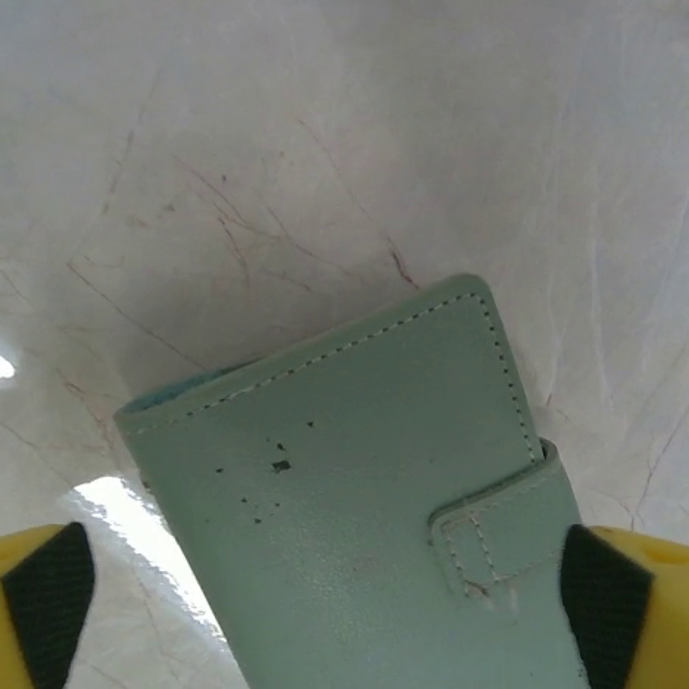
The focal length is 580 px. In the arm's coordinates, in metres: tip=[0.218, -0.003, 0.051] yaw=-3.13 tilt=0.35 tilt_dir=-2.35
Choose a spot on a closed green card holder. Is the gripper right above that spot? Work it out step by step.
Closed green card holder: at (358, 483)
Spot straight below the gripper: (302, 505)
Gap right in the image ~ 0.010 m
Gap up in the image ~ 0.003 m
Image right, in the arm's axes = (cos(yaw), sin(yaw)) = (cos(-3.13), sin(-3.13)) = (-1.000, -0.012)
Image up, in the arm's axes = (-sin(yaw), cos(yaw)) = (0.012, -1.000)
Move = gap right * image right + gap up * image up = 0.010 * (-1.000, -0.012) + 0.003 * (0.012, -1.000) = (-0.010, -0.003) m
Goal = tip + move = (0.218, -0.003) + (-0.010, -0.003) = (0.208, -0.006) m
Length of the move = sqrt((-0.010)**2 + (-0.003)**2) = 0.010 m
Lined up (within 0.02 m)? 0.010 < 0.02, so yes
